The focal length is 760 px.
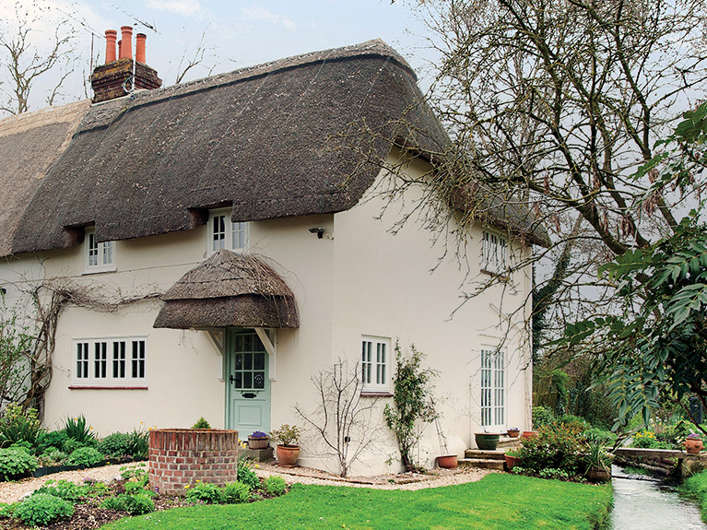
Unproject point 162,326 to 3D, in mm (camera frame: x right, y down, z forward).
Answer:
(-2935, 947, 11443)

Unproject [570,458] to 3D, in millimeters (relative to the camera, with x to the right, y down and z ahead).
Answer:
(3562, 3238, 13199)

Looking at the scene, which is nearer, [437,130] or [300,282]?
[300,282]

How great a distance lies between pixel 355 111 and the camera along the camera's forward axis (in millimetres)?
12323

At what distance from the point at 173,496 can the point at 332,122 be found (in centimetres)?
639

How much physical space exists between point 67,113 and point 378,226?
975cm

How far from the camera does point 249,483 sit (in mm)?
9073

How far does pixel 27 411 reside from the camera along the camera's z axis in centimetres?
1318

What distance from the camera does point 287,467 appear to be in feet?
36.7

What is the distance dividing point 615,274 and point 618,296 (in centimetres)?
43

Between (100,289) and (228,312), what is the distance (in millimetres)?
4162

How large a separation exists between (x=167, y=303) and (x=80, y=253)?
372cm

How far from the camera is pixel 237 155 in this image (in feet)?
41.2

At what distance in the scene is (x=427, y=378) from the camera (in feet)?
44.1

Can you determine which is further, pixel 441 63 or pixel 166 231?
pixel 166 231

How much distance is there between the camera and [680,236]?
3594mm

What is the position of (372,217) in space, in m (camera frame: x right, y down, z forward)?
(0.28, -0.77, 12.55)

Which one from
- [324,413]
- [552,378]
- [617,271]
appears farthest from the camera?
[552,378]

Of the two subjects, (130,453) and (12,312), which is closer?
(130,453)

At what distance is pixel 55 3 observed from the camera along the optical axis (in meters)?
25.3

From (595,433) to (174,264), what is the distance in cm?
1100

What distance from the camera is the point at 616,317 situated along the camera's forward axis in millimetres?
3479

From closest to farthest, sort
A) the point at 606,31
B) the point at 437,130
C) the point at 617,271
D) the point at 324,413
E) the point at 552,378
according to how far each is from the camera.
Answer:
1. the point at 617,271
2. the point at 606,31
3. the point at 324,413
4. the point at 437,130
5. the point at 552,378
